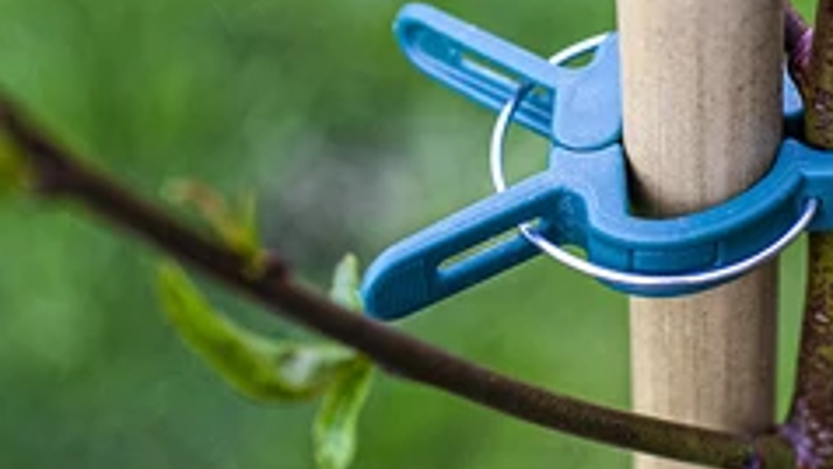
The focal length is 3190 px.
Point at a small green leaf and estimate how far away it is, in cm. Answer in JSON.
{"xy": [246, 348], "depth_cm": 28.4}
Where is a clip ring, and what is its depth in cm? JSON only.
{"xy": [628, 274], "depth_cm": 31.0}
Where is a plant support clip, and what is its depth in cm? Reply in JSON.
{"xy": [603, 180], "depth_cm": 31.6}
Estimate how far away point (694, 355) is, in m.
0.33
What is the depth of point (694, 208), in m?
0.32
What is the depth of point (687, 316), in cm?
33.0
